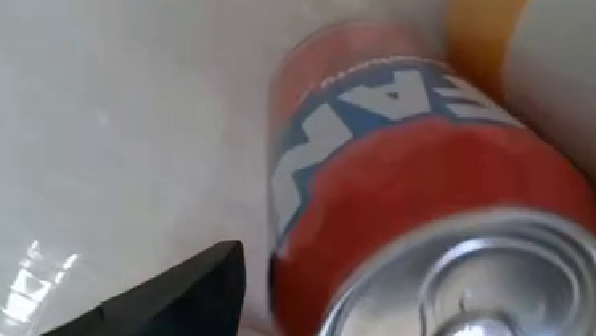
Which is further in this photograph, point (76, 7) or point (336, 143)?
point (76, 7)

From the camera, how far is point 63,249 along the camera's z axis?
221mm

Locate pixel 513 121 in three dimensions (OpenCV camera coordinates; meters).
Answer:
(0.043, -0.009, 0.099)

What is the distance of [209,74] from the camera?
7.58 inches

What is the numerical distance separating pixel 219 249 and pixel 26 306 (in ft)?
0.56

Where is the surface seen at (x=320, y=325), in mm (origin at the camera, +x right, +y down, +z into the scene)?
(4, 26, 86)

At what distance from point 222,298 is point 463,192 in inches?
1.79

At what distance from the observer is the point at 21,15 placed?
182mm

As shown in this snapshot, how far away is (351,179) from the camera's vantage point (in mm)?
93

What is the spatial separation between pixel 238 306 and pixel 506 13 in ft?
0.33

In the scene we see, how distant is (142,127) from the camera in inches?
7.88

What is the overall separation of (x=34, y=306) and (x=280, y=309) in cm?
17.2

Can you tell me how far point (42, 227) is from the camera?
216 mm

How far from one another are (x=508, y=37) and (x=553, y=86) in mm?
27

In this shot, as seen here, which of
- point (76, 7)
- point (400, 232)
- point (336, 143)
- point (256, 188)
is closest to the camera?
point (400, 232)

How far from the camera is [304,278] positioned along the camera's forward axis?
90 millimetres

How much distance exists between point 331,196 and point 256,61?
0.357 feet

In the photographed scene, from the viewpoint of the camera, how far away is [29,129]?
199 millimetres

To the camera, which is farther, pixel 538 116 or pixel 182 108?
pixel 182 108

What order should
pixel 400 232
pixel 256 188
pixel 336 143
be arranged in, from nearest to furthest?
1. pixel 400 232
2. pixel 336 143
3. pixel 256 188

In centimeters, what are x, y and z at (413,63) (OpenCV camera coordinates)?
(2.8, -2.5, 12.4)

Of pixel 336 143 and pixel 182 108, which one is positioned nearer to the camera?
pixel 336 143

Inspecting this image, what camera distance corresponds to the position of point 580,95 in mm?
102
